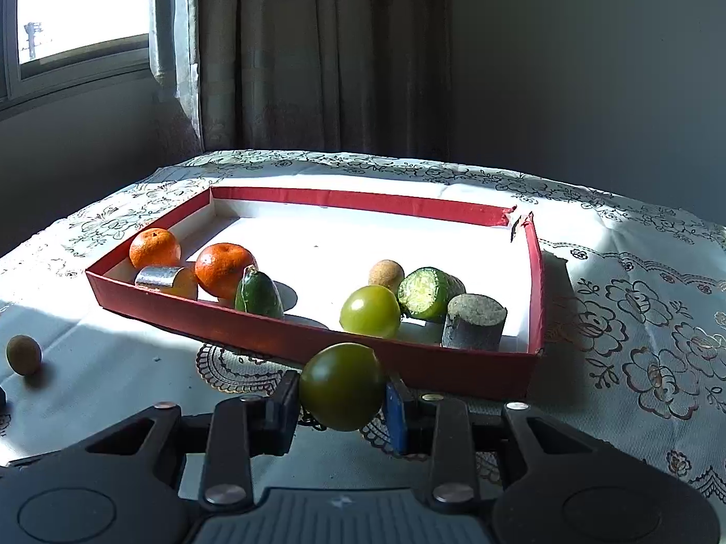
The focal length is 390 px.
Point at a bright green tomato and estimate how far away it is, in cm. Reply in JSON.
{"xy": [371, 312], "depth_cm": 21.3}
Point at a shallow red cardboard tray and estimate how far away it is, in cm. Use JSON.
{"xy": [498, 375], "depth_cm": 17.3}
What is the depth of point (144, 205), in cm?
46.8
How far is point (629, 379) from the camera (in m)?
0.186
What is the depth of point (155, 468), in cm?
6.2
